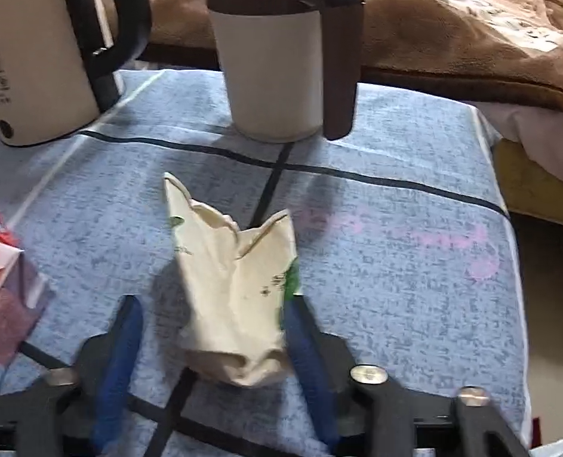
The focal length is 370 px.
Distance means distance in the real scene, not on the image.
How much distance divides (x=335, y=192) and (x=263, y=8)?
11.4cm

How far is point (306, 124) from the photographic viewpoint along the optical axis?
24.9 cm

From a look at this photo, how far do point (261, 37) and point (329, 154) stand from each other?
87 millimetres

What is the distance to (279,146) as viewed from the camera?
24.8 cm

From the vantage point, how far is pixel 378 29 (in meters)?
0.514

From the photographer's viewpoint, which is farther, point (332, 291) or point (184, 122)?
point (184, 122)

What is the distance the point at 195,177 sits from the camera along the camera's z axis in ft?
0.737

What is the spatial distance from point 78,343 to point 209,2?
8.29 inches

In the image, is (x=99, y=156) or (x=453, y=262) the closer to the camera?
(x=453, y=262)

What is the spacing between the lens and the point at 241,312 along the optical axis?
0.425ft

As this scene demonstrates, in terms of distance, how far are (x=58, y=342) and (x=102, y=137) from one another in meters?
0.174

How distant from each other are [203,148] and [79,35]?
15.0 cm

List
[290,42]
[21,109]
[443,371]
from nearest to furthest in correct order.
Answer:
[443,371] < [290,42] < [21,109]

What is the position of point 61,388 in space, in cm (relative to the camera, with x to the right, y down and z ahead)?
(-4.6, 3.6, 6.4)

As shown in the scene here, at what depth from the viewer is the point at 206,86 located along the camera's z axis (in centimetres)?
30.9

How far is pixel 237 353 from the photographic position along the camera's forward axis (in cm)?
11.6

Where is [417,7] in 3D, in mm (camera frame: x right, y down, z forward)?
(244, -357, 504)

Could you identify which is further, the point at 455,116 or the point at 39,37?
the point at 455,116

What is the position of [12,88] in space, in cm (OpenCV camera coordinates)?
(-21.5, -11.6, 22.5)

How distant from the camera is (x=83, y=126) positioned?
0.925ft

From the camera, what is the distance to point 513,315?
0.159 meters

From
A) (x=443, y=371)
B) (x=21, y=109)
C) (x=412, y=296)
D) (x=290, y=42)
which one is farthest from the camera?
(x=21, y=109)
